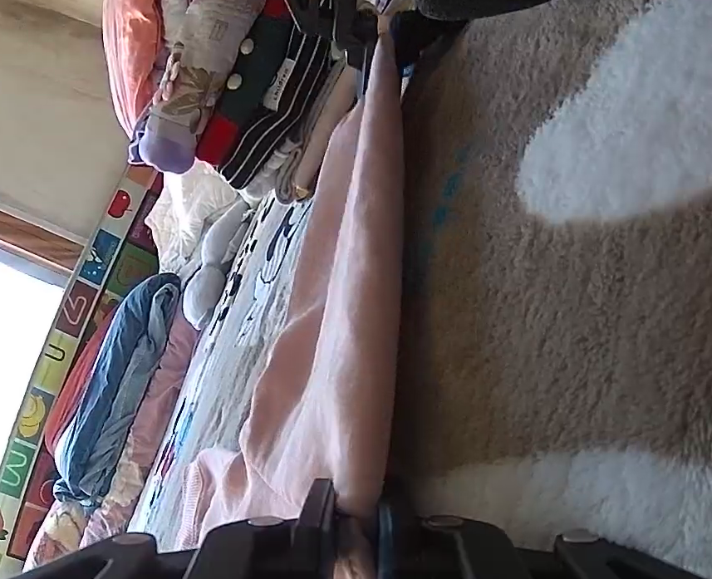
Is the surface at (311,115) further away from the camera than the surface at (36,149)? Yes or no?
no
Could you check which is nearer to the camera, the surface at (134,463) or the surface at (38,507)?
the surface at (134,463)
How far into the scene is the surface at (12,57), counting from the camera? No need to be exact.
~181 cm
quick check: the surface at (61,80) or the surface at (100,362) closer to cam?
the surface at (100,362)
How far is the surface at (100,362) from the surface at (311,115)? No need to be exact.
~108 cm
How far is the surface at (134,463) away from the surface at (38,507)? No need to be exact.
~62 cm
